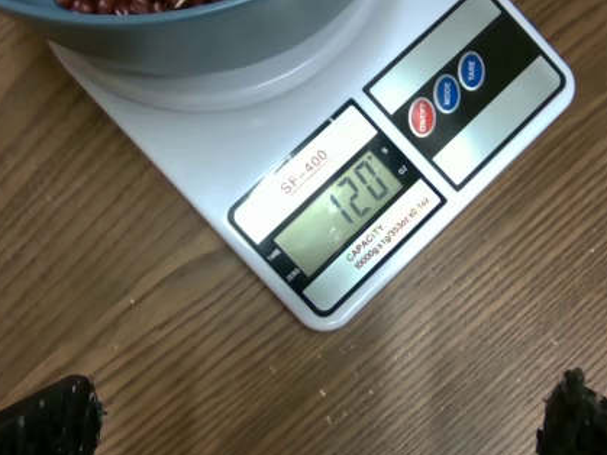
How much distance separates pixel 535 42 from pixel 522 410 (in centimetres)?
15.0

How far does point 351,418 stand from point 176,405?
0.231 feet

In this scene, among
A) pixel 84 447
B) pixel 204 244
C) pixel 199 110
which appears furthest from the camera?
pixel 204 244

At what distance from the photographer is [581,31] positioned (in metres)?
0.207

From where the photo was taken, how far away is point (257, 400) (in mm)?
188

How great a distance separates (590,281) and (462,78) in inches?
3.93

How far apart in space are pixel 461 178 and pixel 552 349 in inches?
3.16

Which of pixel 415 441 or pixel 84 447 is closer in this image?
pixel 84 447

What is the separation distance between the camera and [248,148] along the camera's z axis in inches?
7.15

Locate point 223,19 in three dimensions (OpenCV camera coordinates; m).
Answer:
(-0.018, -0.048, 0.110)

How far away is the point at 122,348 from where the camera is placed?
7.66 inches

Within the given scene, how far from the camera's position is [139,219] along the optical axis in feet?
0.667

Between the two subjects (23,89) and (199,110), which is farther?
(23,89)

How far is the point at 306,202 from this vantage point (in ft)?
0.592

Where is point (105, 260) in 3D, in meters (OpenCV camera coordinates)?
(-0.083, 0.014, 0.201)

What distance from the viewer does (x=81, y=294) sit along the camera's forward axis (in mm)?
199

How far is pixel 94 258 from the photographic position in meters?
0.201

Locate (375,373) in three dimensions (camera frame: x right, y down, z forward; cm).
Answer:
(3.0, 5.9, 18.8)

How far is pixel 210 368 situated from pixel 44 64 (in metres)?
0.154

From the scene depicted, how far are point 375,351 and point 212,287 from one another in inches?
2.84

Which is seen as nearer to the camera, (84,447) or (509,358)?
(84,447)

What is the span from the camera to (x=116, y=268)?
20.0cm

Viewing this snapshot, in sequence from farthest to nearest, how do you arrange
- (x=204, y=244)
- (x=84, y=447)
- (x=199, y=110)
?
(x=204, y=244) → (x=199, y=110) → (x=84, y=447)
